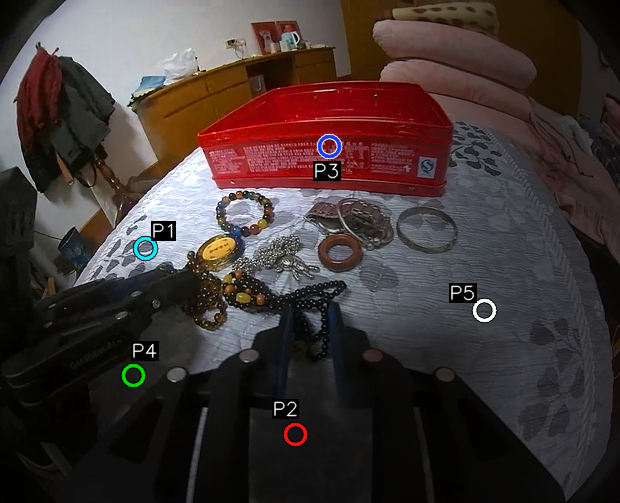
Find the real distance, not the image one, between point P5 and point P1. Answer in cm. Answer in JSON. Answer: {"answer_cm": 29.8}
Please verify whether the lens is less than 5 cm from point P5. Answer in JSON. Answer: {"answer": false}
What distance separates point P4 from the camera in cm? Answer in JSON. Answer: {"answer_cm": 11.6}
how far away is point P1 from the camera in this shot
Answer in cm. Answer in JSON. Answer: {"answer_cm": 20.6}
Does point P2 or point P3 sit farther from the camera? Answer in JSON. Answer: {"answer": "point P3"}
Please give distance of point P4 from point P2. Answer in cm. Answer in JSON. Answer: {"answer_cm": 12.0}
